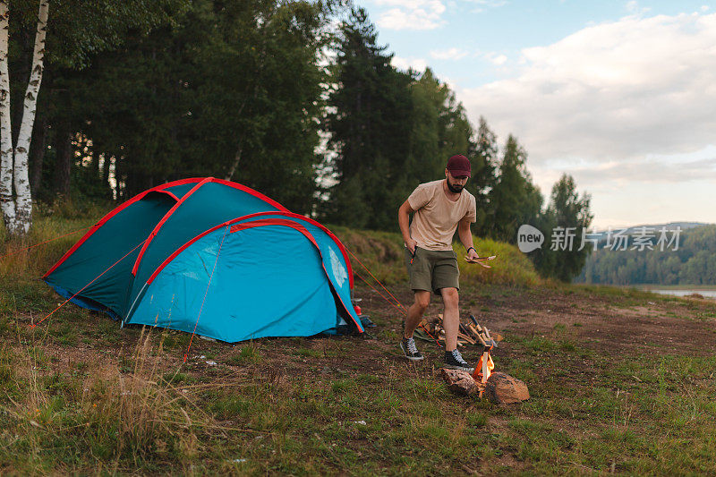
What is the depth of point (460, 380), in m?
4.56
